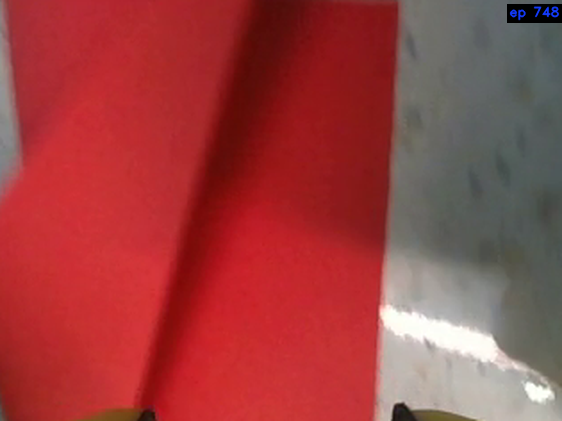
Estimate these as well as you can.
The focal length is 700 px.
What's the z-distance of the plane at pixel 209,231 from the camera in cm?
13.2 centimeters
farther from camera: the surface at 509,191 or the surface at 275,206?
The surface at 275,206
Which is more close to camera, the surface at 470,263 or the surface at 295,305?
The surface at 470,263
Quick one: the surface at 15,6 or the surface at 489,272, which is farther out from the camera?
The surface at 15,6
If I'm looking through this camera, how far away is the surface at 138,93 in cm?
12.9 centimeters
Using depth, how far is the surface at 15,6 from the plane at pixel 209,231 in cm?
7.0 centimeters
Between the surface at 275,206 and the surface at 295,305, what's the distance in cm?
1.9 centimeters
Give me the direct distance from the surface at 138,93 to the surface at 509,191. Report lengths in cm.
7.0 centimeters
